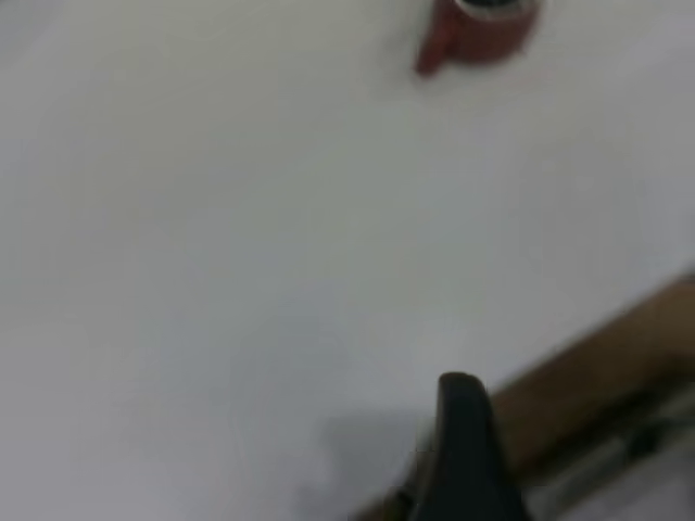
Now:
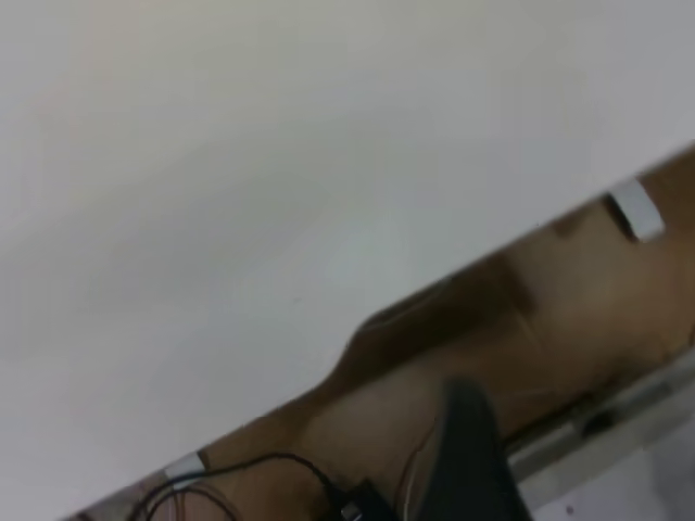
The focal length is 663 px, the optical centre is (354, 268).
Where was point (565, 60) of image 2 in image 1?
[591, 192]
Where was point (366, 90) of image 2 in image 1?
[422, 237]
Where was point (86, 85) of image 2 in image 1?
[197, 258]
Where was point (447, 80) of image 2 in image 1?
[490, 221]
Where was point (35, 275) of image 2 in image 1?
[178, 419]
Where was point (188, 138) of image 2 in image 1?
[282, 294]
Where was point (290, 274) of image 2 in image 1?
[376, 401]
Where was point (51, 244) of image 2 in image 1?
[187, 393]
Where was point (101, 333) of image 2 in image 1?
[234, 462]
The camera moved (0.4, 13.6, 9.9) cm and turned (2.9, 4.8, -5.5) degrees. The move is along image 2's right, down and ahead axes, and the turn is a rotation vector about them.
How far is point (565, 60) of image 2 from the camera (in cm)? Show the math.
In image 1: (591, 192)
Lens distortion: small
Without the rotation = (591, 192) rotated by (-2.9, -4.8, 5.5) degrees = (534, 247)
Disparity in y = 247 - 60 = 187 px
Pixels from centre = 247 - 268 = -21 px
Depth = (focal length * move down - pixels from centre * move ahead) / disparity = (663 * 13.6 - (-21) * 9.9) / 187 = (9016.8 - (-207.9)) / 187 = 9224.7 / 187 = 49.3 cm
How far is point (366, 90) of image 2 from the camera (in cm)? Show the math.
In image 1: (422, 237)
Lens distortion: small
Without the rotation = (422, 237) rotated by (-2.9, -4.8, 5.5) degrees = (367, 275)
Disparity in y = 275 - 90 = 185 px
Pixels from centre = 275 - 268 = 7 px
Depth = (focal length * move down - pixels from centre * move ahead) / disparity = (663 * 13.6 - 7 * 9.9) / 185 = (9016.8 - 69.3) / 185 = 8947.5 / 185 = 48.4 cm
